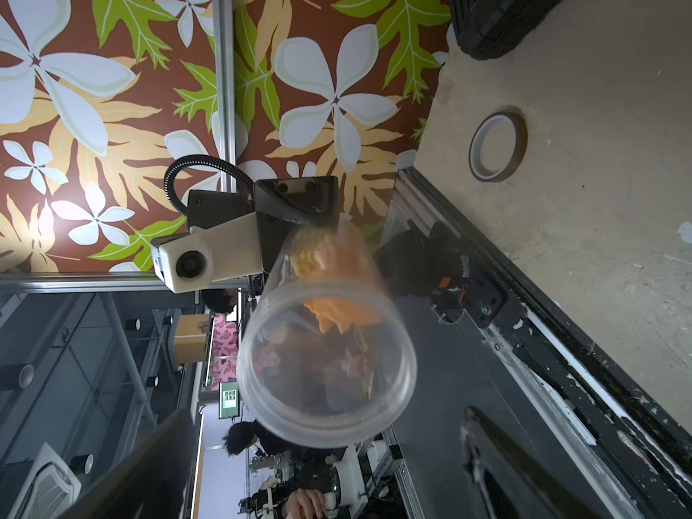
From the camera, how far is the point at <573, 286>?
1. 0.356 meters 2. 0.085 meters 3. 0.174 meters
1. 0.356 meters
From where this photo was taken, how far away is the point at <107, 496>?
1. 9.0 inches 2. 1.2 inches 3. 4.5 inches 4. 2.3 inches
4. 2.3 inches
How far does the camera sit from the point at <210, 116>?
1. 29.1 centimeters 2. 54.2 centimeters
2. 54.2 centimeters
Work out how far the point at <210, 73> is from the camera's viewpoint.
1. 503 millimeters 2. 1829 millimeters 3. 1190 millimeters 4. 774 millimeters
1. 503 millimeters
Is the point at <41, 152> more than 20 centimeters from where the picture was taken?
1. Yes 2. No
1. Yes
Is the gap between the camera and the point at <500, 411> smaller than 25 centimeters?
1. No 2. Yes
1. No
